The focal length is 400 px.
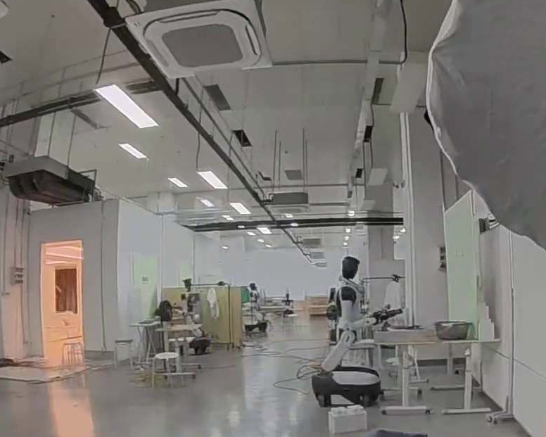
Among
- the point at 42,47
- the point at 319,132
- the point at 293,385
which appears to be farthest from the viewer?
the point at 319,132

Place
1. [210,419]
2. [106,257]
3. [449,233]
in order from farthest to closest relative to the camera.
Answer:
[106,257], [449,233], [210,419]

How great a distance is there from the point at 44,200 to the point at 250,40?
222.83 inches

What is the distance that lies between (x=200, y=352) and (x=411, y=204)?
4.456m

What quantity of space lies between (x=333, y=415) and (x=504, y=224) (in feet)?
8.875

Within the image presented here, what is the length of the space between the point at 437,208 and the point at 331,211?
2.450 meters

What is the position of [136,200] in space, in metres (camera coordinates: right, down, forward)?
(-2.831, -0.433, 8.153)

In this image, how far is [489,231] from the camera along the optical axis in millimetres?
3574

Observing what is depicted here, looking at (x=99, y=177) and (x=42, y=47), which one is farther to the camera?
(x=99, y=177)

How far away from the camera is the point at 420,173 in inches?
232.44

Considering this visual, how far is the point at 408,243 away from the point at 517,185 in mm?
5121

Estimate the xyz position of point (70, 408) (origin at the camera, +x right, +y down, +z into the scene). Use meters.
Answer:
(-2.475, 2.037, 3.986)

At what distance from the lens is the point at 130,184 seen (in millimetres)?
8104

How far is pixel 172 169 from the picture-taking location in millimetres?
8390

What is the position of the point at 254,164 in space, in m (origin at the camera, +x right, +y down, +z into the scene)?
(-0.425, -1.193, 8.844)

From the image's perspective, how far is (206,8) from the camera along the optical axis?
2.841m

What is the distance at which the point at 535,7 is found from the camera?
61.0cm

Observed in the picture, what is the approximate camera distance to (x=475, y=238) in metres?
3.484

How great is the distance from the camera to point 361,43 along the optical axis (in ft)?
19.635

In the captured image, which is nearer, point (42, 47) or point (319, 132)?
point (42, 47)

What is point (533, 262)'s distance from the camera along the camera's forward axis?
2.430 metres

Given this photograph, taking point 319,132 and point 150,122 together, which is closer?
point 150,122

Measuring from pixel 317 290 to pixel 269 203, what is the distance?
6.543 ft
